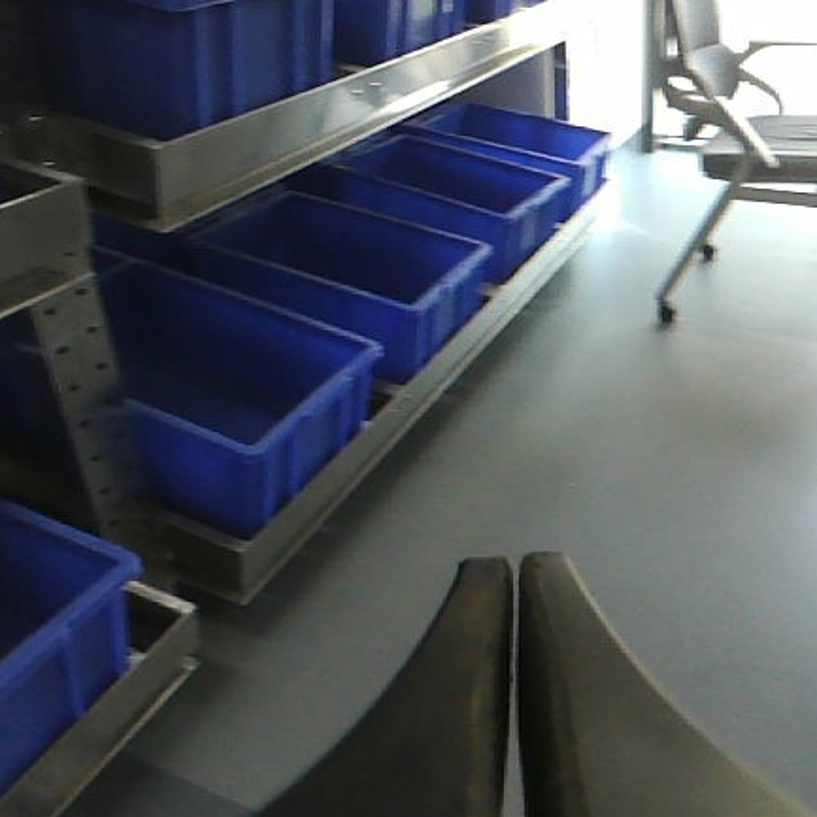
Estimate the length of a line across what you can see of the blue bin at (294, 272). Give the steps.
True size ≈ 53.1 cm
Edge pixels: (195, 245), (466, 320)
Size in the image = √((466 - 195)² + (320 - 245)²) = 281 px
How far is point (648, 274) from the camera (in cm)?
271.0
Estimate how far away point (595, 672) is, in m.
0.087
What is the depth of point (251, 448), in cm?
124.4
